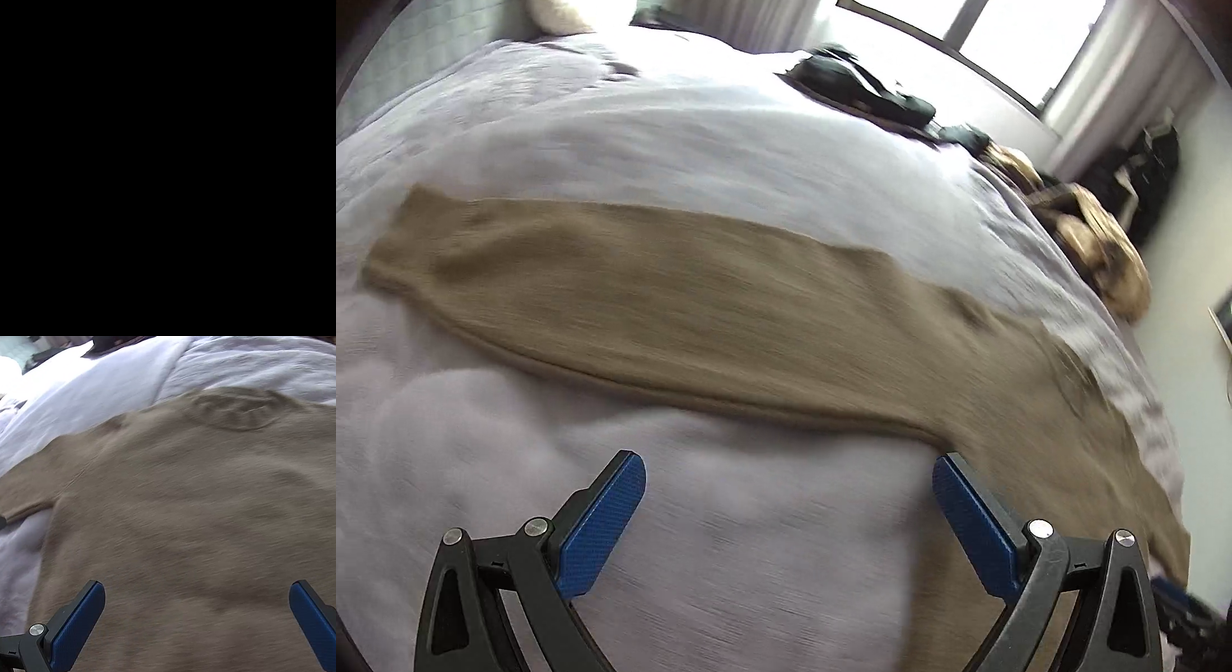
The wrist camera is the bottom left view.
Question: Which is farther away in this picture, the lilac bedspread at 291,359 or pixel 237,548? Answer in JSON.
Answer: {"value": "lilac bedspread at 291,359"}

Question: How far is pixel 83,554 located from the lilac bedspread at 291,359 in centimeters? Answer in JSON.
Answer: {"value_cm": 47.2}

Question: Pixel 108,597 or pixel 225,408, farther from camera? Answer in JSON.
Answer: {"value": "pixel 225,408"}

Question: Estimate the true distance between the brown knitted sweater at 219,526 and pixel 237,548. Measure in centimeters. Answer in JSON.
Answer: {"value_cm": 2.8}

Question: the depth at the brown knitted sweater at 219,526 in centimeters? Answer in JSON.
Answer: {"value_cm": 19.4}

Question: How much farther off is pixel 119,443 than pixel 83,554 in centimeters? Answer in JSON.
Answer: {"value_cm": 7.4}

